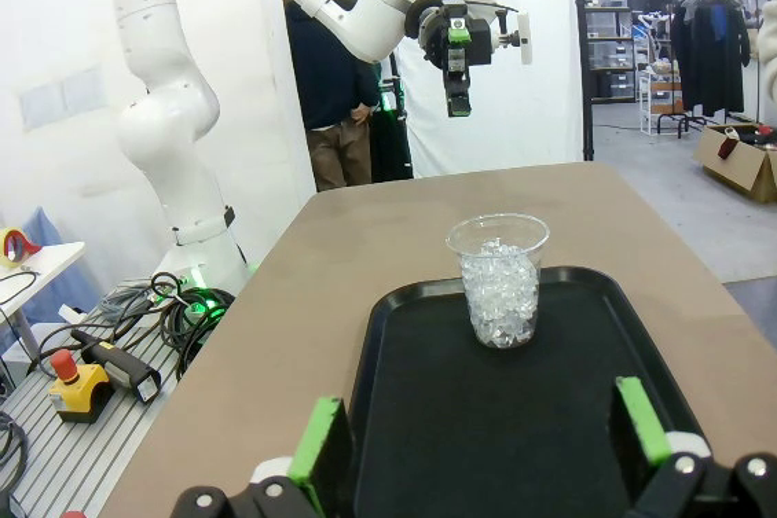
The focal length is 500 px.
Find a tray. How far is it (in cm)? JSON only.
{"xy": [484, 454], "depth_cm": 33.0}
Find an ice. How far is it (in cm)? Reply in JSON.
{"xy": [499, 278], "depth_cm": 40.3}
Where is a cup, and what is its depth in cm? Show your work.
Pixel: (499, 246)
Endpoints: (497, 215), (497, 348)
Size in pixels = 348 - 215 = 133 px
Physical size: about 11.9 cm
Depth = focal length * physical size / size in pixels = 500 * 11.9 / 133 = 44.7 cm
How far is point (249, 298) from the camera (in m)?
0.607
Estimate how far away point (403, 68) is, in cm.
244.5
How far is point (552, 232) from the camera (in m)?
0.649
